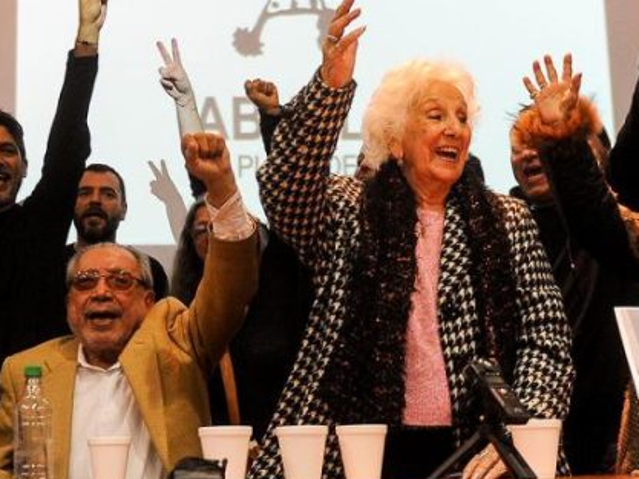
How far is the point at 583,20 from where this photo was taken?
4.79m

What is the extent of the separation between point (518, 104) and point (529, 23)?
1.07 ft

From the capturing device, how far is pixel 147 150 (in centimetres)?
433

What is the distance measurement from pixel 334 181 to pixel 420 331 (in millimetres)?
360

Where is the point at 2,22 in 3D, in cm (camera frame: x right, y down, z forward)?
(-105, -72, 450)

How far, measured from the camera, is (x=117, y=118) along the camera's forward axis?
435 centimetres

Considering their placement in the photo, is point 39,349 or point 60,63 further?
point 60,63

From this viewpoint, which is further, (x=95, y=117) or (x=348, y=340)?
(x=95, y=117)

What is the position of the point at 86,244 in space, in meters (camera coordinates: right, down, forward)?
(-0.63, 0.01, 3.69)

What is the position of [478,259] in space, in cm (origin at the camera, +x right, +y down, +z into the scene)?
(30, 4, 262)

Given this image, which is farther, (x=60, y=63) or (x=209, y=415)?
(x=60, y=63)

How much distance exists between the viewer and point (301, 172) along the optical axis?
8.33 ft

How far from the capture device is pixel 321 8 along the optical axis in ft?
15.2

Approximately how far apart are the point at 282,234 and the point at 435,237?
30cm

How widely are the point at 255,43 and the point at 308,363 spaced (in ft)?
7.25

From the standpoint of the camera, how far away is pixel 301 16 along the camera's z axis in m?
4.62

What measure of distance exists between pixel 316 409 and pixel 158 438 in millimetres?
417

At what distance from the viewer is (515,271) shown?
2.63m

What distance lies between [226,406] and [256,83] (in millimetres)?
743

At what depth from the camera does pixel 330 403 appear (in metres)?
2.46

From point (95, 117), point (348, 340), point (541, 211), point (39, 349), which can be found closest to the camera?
point (348, 340)

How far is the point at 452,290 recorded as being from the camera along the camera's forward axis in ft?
8.46

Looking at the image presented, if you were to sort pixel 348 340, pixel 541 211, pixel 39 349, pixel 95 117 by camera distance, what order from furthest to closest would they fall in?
1. pixel 95 117
2. pixel 541 211
3. pixel 39 349
4. pixel 348 340
